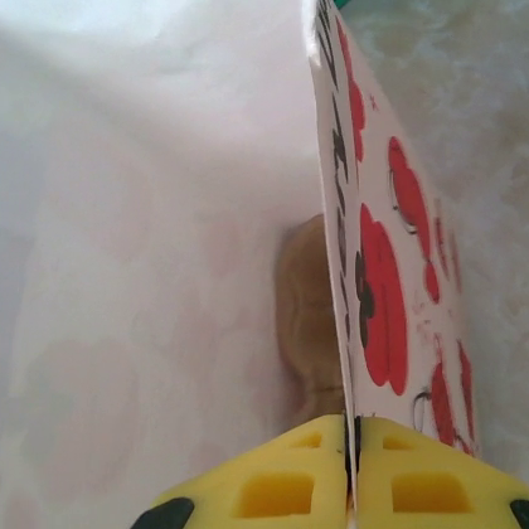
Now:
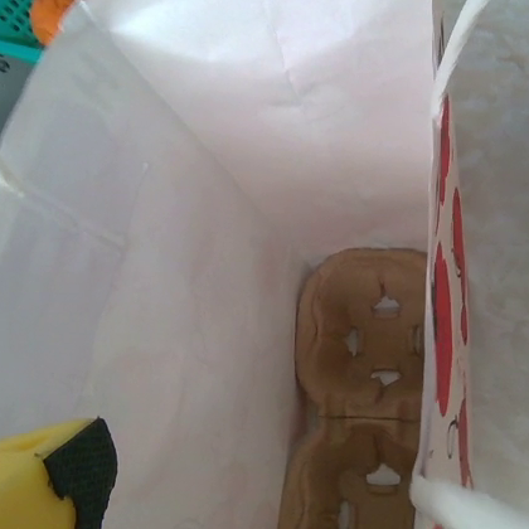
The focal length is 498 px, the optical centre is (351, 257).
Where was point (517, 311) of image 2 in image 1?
[527, 323]
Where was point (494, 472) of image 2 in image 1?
hidden
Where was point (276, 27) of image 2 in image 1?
moved
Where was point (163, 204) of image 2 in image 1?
moved
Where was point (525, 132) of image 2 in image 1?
out of view
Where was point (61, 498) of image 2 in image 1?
on the gripper
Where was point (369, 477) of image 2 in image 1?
hidden
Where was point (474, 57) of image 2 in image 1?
out of view
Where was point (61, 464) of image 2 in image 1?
on the gripper
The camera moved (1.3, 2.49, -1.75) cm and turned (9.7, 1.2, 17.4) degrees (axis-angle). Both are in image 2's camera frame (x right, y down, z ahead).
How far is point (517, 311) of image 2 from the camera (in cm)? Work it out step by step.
Same point in image 1: (527, 323)
Lens distortion: small
Corrected for the turn = (527, 323) rotated by (-9.7, -1.2, -17.4) degrees = (545, 353)
Parallax in y = 353 - 311 = 42 px
Pixels from centre = 353 - 257 = 96 px
Depth = (focal length · move down - pixels from centre · move ahead) / parallax = (498 · 2.49 - 96 · (-1.75)) / 42 = (1240.02 - (-168)) / 42 = 1408.02 / 42 = 33.5 cm
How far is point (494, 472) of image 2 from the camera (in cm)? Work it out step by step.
Same point in image 1: hidden, so can't triangulate
Depth ≈ 30.6 cm
